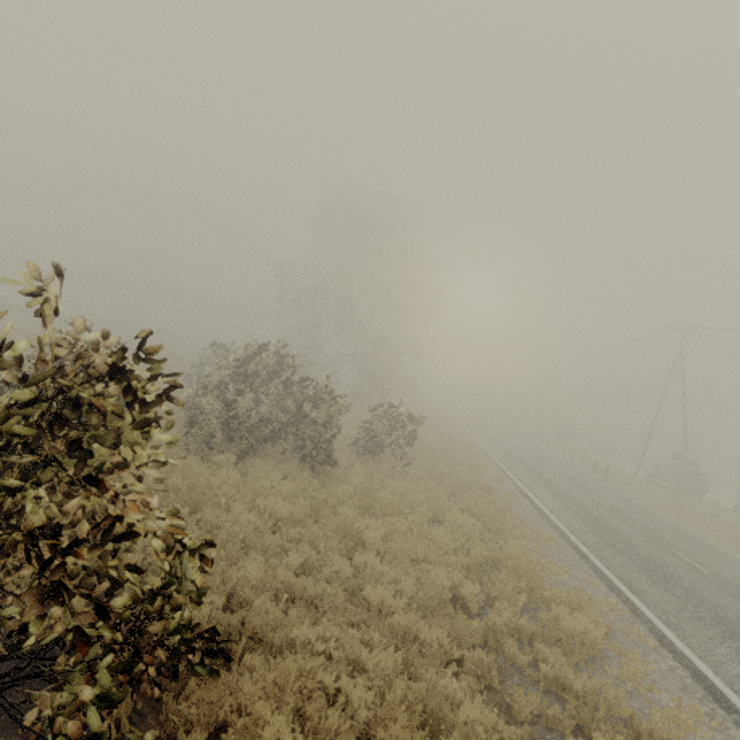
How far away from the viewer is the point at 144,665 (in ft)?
12.4

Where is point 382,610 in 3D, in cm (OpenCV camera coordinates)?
(14, 355, 780)

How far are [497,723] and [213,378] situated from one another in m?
12.6

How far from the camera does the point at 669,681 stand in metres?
8.84

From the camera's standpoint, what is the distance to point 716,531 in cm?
2620

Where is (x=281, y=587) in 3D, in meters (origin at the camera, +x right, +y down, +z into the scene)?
(-1.36, 3.23, 7.64)

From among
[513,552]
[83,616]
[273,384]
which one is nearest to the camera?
[83,616]

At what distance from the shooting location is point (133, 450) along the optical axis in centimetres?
385

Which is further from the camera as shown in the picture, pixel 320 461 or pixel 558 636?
pixel 320 461

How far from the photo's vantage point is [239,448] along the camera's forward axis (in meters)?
14.1

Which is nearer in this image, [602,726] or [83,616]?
[83,616]

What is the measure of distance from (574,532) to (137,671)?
50.4 ft

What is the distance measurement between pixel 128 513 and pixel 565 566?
1261 centimetres

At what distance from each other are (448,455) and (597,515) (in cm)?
631

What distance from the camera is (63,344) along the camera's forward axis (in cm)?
360

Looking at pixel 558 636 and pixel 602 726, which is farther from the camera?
pixel 558 636

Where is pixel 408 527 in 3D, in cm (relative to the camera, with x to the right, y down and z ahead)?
(82, 371, 1244)

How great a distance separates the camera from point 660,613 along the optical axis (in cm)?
1145

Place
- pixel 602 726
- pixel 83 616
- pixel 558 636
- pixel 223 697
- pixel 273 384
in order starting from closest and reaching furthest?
pixel 83 616 < pixel 223 697 < pixel 602 726 < pixel 558 636 < pixel 273 384

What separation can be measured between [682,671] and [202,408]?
1142 centimetres

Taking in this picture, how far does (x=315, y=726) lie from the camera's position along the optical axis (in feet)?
16.7
